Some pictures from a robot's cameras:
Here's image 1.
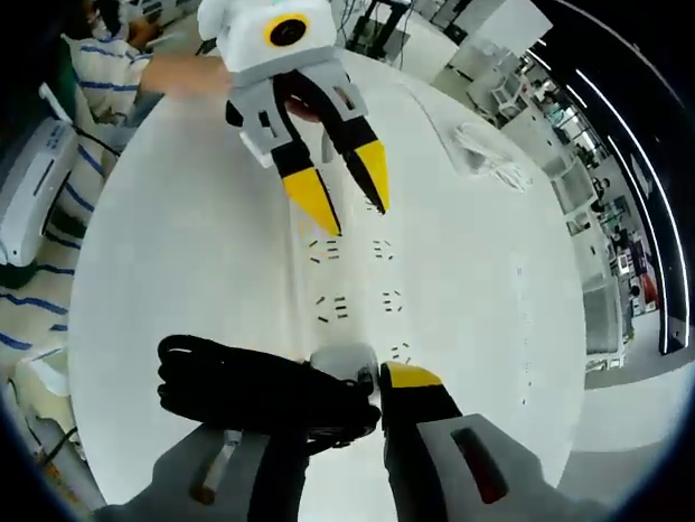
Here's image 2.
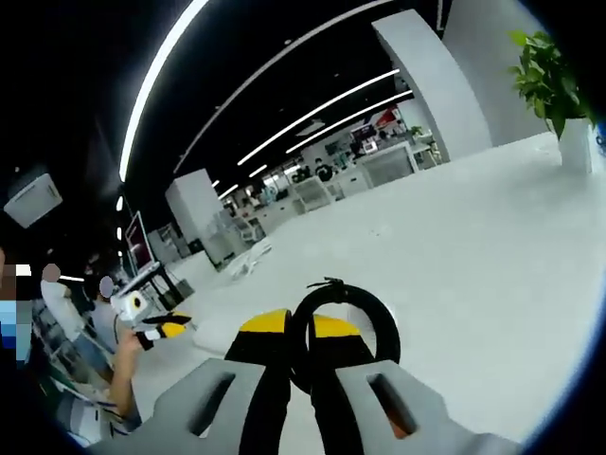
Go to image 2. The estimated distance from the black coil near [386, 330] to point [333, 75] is 419.5 cm.
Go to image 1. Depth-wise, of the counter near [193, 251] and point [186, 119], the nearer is the counter near [193, 251].
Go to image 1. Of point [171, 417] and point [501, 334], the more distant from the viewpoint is point [501, 334].
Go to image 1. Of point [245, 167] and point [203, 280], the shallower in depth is point [203, 280].
